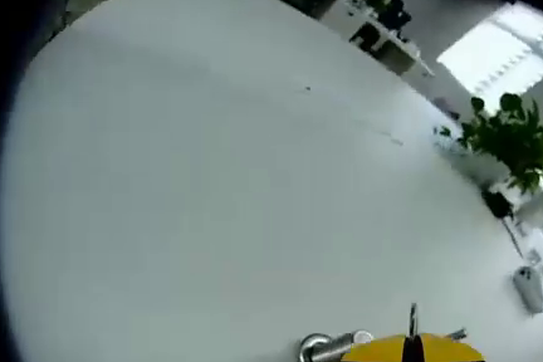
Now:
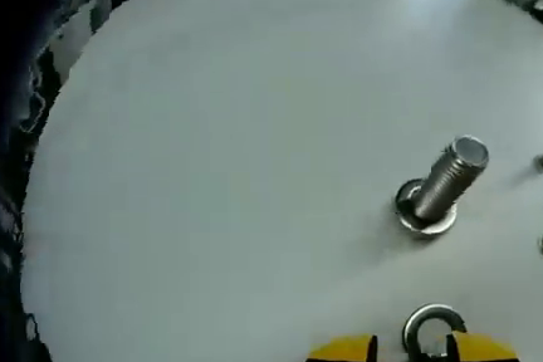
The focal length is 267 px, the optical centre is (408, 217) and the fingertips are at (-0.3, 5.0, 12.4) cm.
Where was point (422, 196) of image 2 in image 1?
[322, 351]
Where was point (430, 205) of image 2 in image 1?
[326, 359]
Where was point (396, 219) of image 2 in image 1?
[296, 355]
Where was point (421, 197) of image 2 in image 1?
[321, 351]
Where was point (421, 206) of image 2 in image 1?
[318, 356]
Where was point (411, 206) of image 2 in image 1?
[311, 352]
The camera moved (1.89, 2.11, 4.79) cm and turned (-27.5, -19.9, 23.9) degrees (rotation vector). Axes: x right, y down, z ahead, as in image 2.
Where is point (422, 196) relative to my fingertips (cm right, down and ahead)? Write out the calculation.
In image 1: (322, 351)
Lens distortion: too large to triangulate
Estimated depth ≈ 13.5 cm
Right of the camera = (x - centre x) × depth / focal length = (422 - 408) × 13.5 / 267 = 0.7 cm
Down from the camera = (y - centre y) × depth / focal length = (196 - 217) × 13.5 / 267 = -1.1 cm
Offset = (right, down, depth) - fingertips = (0.7, -1.1, 13.5) - (-0.3, 5.0, 12.4) = (1.0, -6.1, 1.1) cm
If I closed now, would that point be between the fingertips? no
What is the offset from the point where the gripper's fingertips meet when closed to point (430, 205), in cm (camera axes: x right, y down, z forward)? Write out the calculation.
In image 1: (326, 359)
Lens distortion: too large to triangulate
Estimated depth ≈ 13.5 cm
Right of the camera = (x - centre x) × depth / focal length = (430 - 408) × 13.5 / 267 = 1.1 cm
Down from the camera = (y - centre y) × depth / focal length = (205 - 217) × 13.5 / 267 = -0.6 cm
Offset = (right, down, depth) - fingertips = (1.1, -0.6, 13.5) - (-0.3, 5.0, 12.4) = (1.4, -5.6, 1.1) cm
If I closed now, would that point be between the fingertips? no
